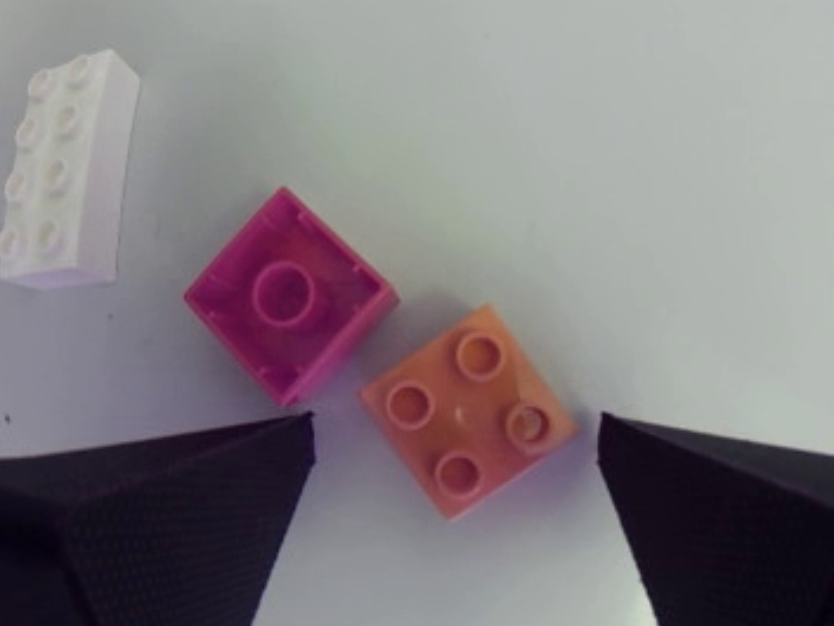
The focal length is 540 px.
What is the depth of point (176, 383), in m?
0.118
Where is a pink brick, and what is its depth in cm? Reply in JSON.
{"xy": [289, 296], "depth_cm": 10.6}
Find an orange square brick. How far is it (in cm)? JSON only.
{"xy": [466, 405], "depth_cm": 10.0}
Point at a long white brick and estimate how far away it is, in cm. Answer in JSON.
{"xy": [67, 171], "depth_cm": 10.5}
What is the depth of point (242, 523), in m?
0.082
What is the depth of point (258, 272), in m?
0.107
